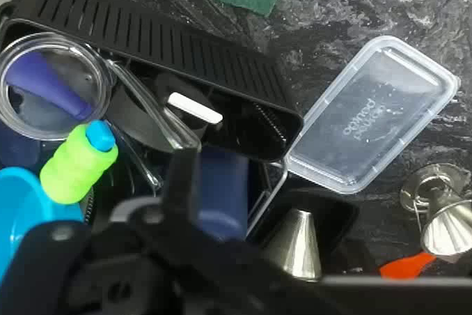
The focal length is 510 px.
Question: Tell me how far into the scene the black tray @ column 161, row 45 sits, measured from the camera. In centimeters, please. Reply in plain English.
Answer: In camera coordinates, the black tray @ column 161, row 45 has a depth of 44.2 centimeters.

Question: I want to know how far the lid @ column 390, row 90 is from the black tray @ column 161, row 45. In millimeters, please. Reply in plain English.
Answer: The vector from the lid @ column 390, row 90 to the black tray @ column 161, row 45 has a length of 330 millimeters.

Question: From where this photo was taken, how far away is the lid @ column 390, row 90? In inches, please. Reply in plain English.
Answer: Seen from the camera, the lid @ column 390, row 90 lies at a depth of 25.5 inches.

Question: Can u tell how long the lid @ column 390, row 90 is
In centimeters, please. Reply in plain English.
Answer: At full length, the lid @ column 390, row 90 measures close to 22.1 centimeters.

